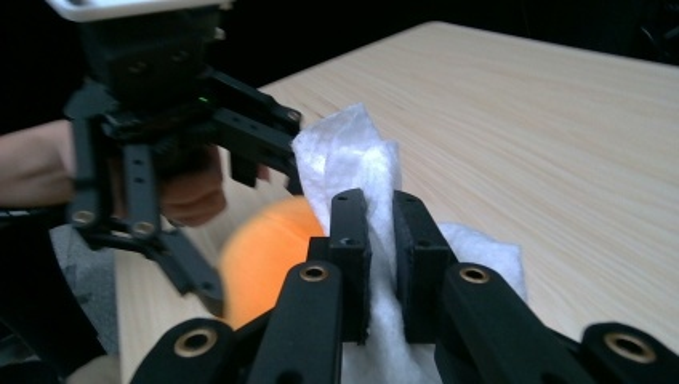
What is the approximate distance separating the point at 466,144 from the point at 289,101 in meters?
0.271

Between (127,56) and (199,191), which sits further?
(199,191)

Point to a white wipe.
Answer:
(348,156)

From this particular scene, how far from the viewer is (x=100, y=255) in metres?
1.340

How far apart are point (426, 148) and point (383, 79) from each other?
0.194 meters

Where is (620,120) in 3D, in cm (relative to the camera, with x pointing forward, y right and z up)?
(33.2, 27.1, 6.8)

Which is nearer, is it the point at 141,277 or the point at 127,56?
the point at 127,56

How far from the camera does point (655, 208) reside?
0.248 meters

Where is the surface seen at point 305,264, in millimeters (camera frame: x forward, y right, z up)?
(70, -7, -15)

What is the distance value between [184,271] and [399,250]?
8.4 cm

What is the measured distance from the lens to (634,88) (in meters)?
0.369

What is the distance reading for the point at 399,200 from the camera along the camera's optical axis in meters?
0.093

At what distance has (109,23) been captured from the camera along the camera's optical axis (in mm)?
136

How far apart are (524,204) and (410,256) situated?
239mm

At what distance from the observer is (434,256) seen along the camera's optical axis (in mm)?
73

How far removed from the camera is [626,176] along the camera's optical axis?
0.277 metres

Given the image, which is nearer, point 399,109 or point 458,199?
point 458,199

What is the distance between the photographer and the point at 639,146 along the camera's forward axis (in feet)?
0.986
